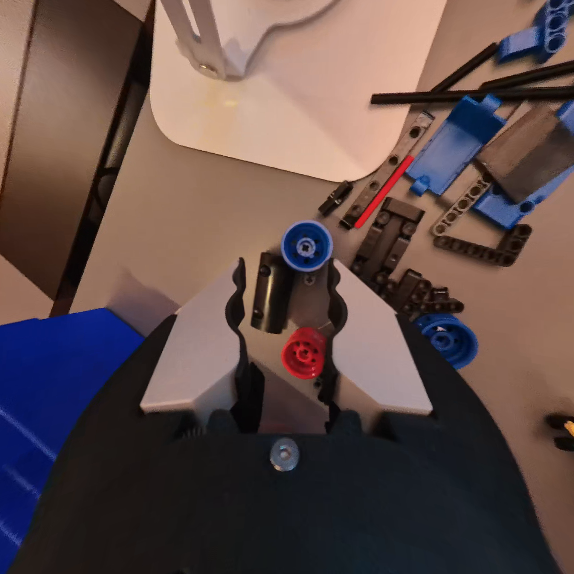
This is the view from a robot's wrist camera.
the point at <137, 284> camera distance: 0.213 m.
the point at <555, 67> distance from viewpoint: 0.112 m.
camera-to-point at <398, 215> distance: 0.142 m.
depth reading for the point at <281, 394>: 0.198 m.
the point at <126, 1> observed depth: 0.162 m.
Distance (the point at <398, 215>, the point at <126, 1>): 0.230 m.
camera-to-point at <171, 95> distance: 0.164 m.
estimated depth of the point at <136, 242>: 0.203 m.
